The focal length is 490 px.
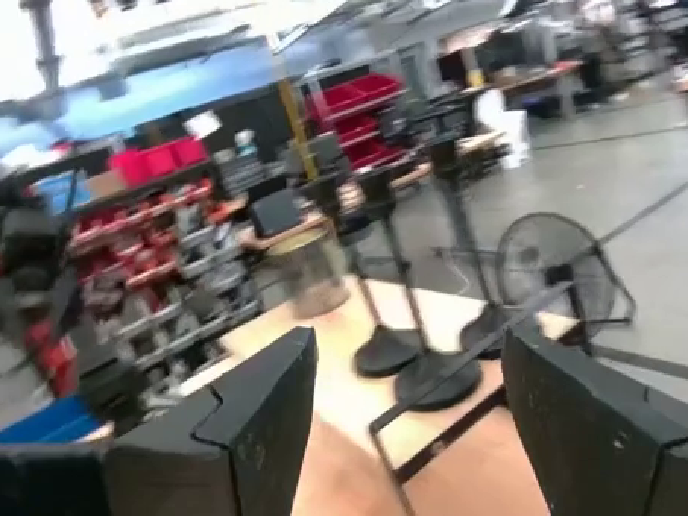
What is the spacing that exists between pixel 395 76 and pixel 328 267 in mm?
4874

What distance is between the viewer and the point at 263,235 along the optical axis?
247.4cm

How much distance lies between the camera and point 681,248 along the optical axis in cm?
246.9

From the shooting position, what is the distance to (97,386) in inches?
26.80

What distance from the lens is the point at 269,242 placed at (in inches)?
95.54

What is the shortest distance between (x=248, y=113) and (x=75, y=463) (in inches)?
201.30

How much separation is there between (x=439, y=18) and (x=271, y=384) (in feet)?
18.475

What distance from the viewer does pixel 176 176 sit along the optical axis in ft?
7.550

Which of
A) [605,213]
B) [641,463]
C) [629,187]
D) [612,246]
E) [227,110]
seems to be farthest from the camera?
[227,110]

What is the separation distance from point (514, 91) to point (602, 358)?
4.244 metres

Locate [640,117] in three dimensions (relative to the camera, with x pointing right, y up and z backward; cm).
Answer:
(314.8, 149.4, -510.9)

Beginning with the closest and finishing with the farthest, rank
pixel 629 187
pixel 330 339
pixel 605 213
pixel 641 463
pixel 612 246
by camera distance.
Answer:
pixel 641 463
pixel 330 339
pixel 612 246
pixel 605 213
pixel 629 187

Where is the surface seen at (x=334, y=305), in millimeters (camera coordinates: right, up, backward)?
(-11, -59, -608)

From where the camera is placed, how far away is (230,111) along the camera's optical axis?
189.72 inches

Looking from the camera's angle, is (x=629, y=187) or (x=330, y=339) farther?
(x=629, y=187)

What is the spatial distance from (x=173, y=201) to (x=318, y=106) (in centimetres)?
272.5

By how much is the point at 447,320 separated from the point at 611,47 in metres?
5.779

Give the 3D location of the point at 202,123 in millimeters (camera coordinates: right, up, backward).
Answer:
(-1338, 1274, -4713)

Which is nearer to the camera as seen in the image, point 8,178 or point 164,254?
point 8,178

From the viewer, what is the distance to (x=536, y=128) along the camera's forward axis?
5.781m

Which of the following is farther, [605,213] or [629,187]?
[629,187]

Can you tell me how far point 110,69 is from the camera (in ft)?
14.562

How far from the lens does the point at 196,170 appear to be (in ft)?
7.732
